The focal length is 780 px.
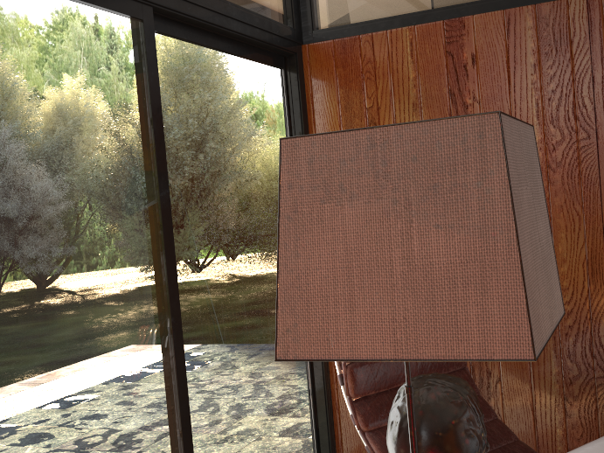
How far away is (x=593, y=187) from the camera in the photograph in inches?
114

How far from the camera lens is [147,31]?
2.33 metres

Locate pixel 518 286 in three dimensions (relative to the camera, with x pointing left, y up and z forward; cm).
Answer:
(-24, -7, 84)

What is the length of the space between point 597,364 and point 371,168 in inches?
92.0

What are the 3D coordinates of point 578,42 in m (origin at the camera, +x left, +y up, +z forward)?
(-1.03, 0.69, 2.88)

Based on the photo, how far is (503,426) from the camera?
8.78ft

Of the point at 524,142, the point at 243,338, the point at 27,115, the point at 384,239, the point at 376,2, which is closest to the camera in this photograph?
the point at 384,239

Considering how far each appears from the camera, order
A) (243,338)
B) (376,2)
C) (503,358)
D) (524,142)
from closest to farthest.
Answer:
(503,358) → (524,142) → (243,338) → (376,2)

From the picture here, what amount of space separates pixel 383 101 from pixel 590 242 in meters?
1.00

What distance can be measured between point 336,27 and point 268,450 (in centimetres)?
175

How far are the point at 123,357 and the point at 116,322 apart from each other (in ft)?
0.33

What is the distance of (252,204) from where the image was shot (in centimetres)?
297

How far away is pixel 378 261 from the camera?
0.91 meters

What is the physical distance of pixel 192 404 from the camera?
250cm

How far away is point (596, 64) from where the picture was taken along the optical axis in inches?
113

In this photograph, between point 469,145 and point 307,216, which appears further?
point 307,216

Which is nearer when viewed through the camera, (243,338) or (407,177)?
(407,177)

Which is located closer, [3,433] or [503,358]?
[503,358]

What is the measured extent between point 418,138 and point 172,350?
5.31ft

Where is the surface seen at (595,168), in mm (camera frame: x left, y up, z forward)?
(-1100, 218, 2881)

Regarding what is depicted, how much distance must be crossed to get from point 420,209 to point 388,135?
10 centimetres

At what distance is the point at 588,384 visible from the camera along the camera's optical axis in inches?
116

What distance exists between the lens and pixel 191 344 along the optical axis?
8.28ft
